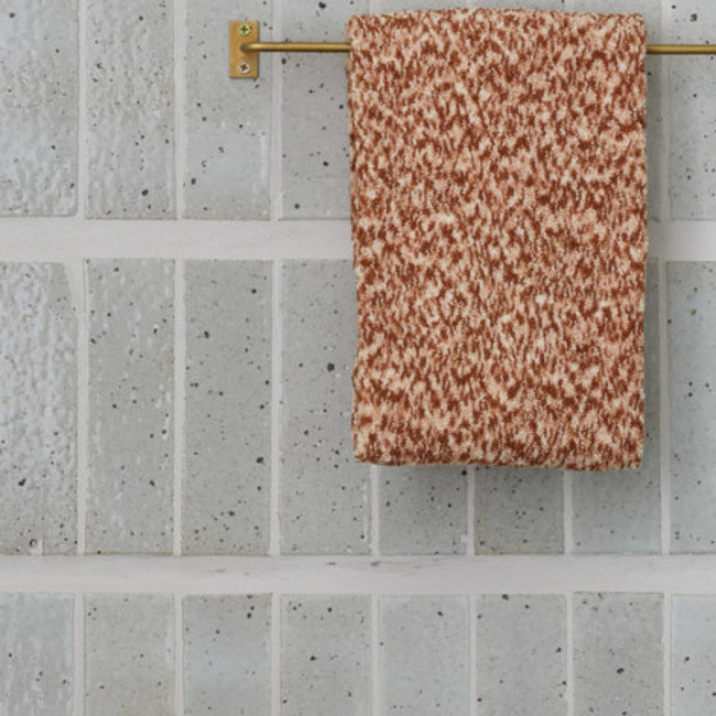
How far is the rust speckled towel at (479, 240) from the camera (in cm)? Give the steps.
Edge pixels: (502, 8), (502, 466)
Actual size ≈ 34.0 cm
Apparent size = 466 − 8 = 458 px
Focal length ≈ 2540 px
Depth = focal length × actual size ÷ apparent size = 2540 × 34.0 ÷ 458 = 188.6 cm
